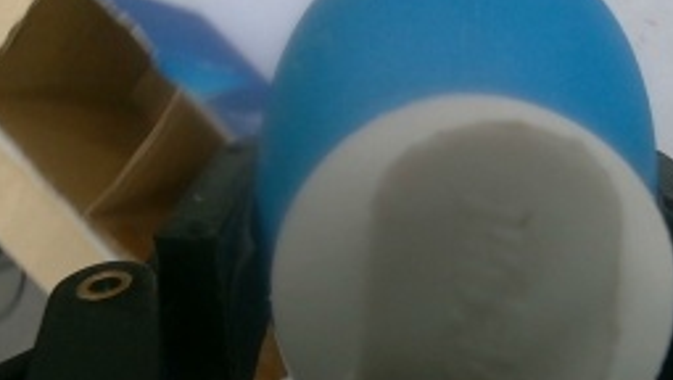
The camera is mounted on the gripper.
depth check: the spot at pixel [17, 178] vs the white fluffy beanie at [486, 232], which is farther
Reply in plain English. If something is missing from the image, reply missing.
missing
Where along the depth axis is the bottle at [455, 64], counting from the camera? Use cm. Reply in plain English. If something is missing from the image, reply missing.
Roughly 6.8cm from the viewpoint.
